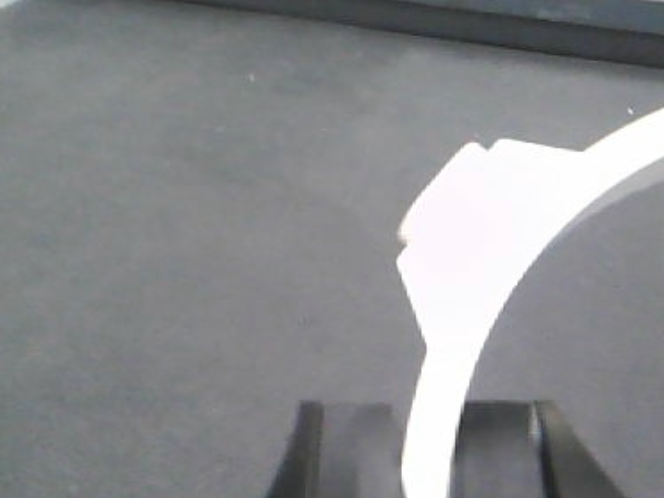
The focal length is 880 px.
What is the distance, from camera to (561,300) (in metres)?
0.638

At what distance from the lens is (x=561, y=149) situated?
2.669ft

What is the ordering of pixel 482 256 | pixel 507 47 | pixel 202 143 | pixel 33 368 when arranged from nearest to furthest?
pixel 482 256, pixel 33 368, pixel 202 143, pixel 507 47

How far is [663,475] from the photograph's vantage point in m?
0.507

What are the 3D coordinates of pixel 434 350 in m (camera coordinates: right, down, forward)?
(0.014, 0.014, 0.119)

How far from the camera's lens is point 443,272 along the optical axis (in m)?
0.142

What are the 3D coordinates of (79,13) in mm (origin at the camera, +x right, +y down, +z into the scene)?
(-306, -288, 1117)

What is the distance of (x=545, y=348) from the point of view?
600mm

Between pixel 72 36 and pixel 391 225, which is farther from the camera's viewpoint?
pixel 72 36

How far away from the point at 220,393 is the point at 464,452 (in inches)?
19.42

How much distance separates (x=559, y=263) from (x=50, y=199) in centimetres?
42.9

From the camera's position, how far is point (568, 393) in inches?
22.28

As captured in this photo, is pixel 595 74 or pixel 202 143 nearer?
pixel 202 143

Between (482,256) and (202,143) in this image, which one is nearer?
(482,256)

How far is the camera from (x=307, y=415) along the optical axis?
10.9 cm

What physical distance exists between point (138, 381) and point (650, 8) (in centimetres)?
64.9

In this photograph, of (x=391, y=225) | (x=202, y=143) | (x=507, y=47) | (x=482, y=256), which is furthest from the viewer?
(x=507, y=47)

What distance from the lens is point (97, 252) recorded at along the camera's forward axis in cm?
71.4

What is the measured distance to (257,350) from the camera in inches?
24.27

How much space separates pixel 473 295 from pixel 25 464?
0.478 meters

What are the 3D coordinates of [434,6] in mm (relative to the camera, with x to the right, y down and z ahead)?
(116, -278, 999)

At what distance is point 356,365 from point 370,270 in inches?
4.00

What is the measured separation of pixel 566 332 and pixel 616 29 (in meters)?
0.457
